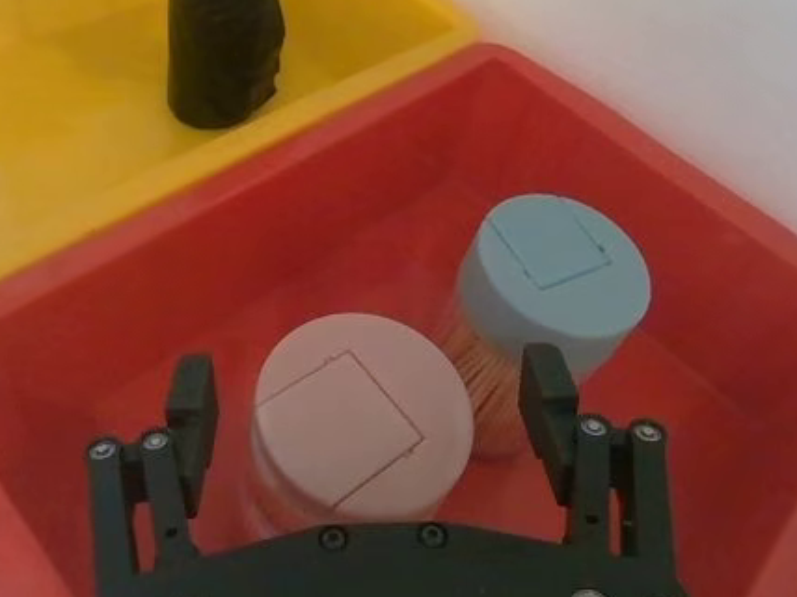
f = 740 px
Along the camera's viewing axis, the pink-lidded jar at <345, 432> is six inches out.
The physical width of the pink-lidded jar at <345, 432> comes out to two inches.
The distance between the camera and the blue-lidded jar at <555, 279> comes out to eight inches.
